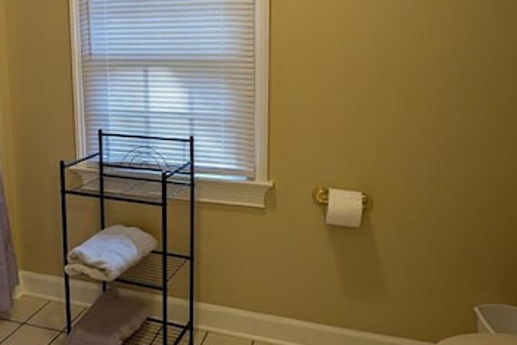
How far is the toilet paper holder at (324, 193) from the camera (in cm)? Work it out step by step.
Edge pixels: (312, 196), (371, 201)
Physical size: about 22.7 cm
Apparent size = sqrt((371 - 312)^2 + (201 - 196)^2) = 59 px
Focal length: about 460 px
Distance from the camera = focal length * physical size / apparent size = 460 * 22.7 / 59 = 177.0 cm
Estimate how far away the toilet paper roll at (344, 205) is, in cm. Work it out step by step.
Edge pixels: (344, 189), (344, 227)
Physical size: about 14.2 cm
Apparent size = 227 - 189 = 38 px
Distance from the camera = focal length * physical size / apparent size = 460 * 14.2 / 38 = 171.9 cm
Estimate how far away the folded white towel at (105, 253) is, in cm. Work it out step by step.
Edge pixels: (70, 275), (140, 228)
Physical size: about 31.8 cm
Apparent size = sqrt((140 - 70)^2 + (275 - 228)^2) = 84 px
Distance from the camera = focal length * physical size / apparent size = 460 * 31.8 / 84 = 174.1 cm
